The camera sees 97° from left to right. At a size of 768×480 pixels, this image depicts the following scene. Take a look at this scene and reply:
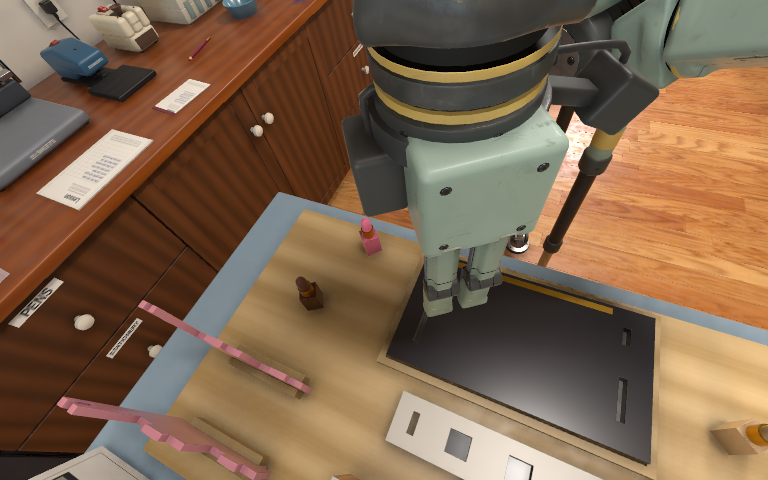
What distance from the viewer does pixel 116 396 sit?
0.86m

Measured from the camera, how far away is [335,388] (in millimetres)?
372

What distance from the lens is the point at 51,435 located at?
29.19 inches

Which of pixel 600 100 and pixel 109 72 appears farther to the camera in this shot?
pixel 109 72

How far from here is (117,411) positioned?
10.87 inches

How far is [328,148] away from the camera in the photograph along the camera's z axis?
144.5 cm

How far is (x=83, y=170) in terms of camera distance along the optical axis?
29.31 inches

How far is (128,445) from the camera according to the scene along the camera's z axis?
375 mm

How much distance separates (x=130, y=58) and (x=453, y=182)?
4.267ft

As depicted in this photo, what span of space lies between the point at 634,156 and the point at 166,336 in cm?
200.7

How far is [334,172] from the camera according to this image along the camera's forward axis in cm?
154.7

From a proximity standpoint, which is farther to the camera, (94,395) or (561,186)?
(561,186)

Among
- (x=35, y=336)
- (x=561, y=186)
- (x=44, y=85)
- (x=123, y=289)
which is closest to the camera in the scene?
(x=35, y=336)

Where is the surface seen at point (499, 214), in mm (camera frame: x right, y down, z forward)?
(45, -10, 134)

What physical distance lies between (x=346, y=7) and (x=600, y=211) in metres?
1.32

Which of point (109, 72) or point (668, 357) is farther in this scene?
point (109, 72)

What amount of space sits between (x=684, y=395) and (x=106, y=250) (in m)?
0.99

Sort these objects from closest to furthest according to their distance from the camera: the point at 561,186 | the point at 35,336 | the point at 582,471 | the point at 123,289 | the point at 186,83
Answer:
the point at 582,471 < the point at 35,336 < the point at 123,289 < the point at 186,83 < the point at 561,186

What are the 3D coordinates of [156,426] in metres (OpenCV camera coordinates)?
(-0.192, 0.157, 0.289)

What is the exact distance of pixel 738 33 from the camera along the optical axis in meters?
0.26

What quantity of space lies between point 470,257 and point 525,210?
0.197ft

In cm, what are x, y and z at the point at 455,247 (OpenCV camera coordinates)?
(3.1, 0.3, 14.8)

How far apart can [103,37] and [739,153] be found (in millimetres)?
2507
